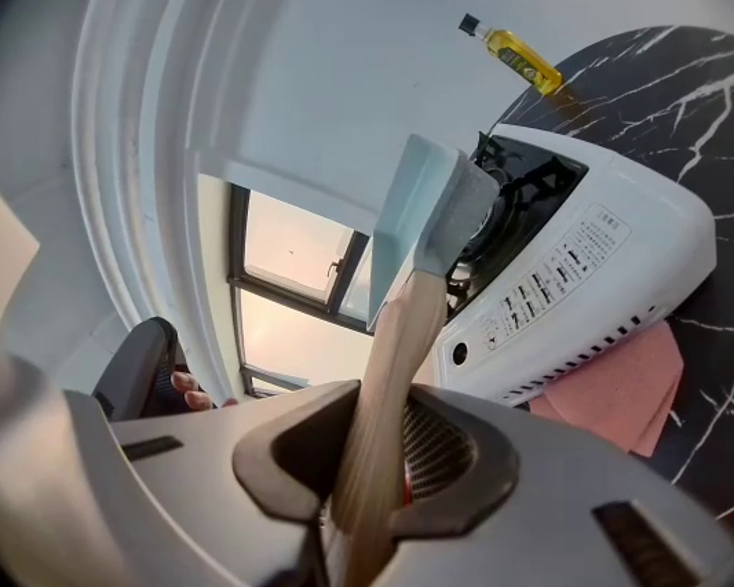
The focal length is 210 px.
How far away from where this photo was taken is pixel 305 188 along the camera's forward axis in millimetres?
863

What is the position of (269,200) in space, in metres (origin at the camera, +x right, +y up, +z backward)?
(-0.635, 0.588, -1.212)

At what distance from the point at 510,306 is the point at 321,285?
5.163 ft

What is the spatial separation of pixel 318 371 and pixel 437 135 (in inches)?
102.88

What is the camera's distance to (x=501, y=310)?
0.515 ft

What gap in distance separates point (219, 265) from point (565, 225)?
1812 mm

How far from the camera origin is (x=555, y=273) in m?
0.11

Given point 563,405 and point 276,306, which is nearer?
point 563,405

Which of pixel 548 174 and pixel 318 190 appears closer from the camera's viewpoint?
pixel 548 174

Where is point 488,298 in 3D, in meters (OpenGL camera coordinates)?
(0.115, -0.005, -0.179)

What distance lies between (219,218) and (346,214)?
36.00 inches

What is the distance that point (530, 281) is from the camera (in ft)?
0.44

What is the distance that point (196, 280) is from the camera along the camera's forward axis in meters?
1.31

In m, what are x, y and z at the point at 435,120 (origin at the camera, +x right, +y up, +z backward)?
(0.258, 0.675, -0.636)

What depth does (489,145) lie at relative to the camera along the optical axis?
0.765 feet

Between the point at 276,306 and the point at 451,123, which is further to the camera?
the point at 276,306

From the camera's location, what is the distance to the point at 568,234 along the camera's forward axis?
10.7 centimetres

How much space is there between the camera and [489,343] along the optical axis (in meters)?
0.16

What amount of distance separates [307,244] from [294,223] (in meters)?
0.17

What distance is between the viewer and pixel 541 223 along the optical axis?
0.442 feet

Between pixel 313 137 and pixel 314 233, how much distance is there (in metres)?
0.67

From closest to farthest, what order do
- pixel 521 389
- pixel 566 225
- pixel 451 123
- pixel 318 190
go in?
pixel 566 225 → pixel 521 389 → pixel 451 123 → pixel 318 190

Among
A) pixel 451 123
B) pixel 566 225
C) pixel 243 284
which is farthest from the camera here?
pixel 243 284
